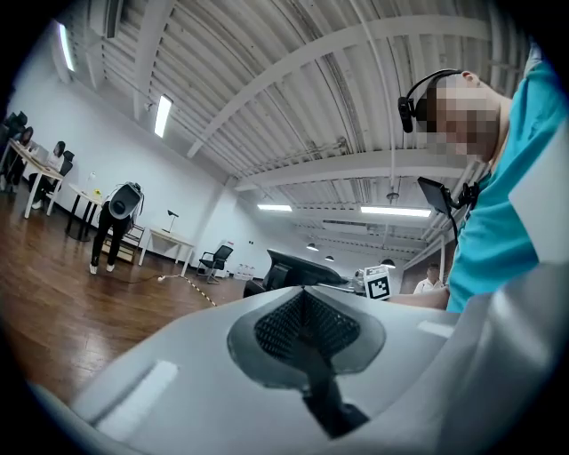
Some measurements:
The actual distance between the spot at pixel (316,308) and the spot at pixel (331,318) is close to 1.4 cm.
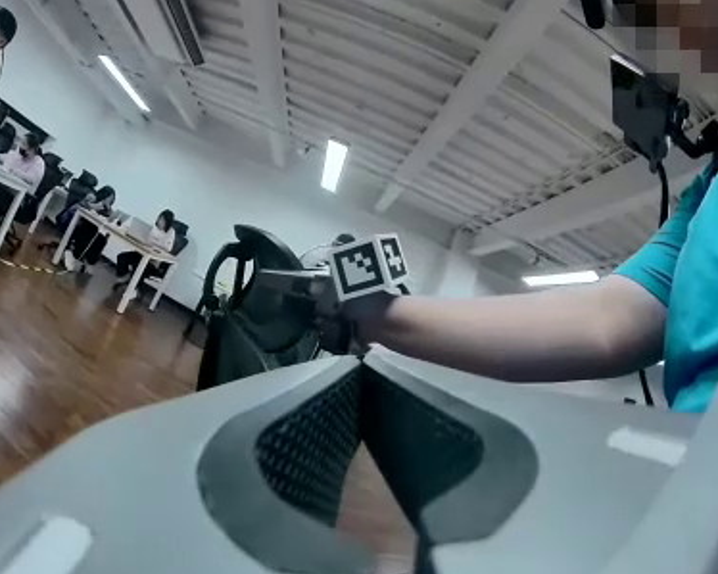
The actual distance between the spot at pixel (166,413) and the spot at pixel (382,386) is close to 6.5 cm.
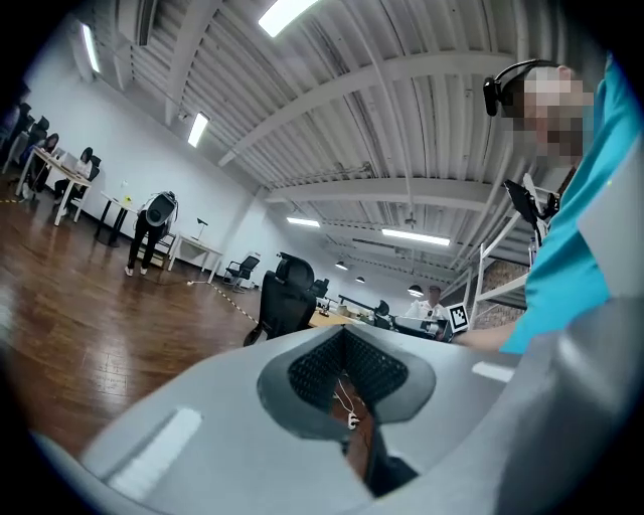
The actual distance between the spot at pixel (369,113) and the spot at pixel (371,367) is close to 258.8 cm.
